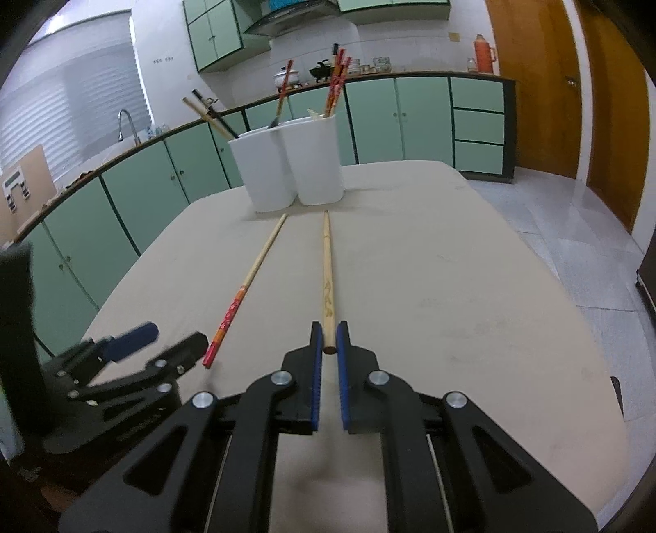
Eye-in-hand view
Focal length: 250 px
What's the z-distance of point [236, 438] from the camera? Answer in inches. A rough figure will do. ~2 in
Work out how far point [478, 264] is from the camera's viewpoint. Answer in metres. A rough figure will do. ~0.20 m
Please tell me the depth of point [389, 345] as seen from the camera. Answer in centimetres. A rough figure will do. ~16 cm
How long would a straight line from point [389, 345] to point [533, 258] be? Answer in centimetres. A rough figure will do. ~17 cm
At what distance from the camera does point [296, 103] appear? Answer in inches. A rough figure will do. ~64 in
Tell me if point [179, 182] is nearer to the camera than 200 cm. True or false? true
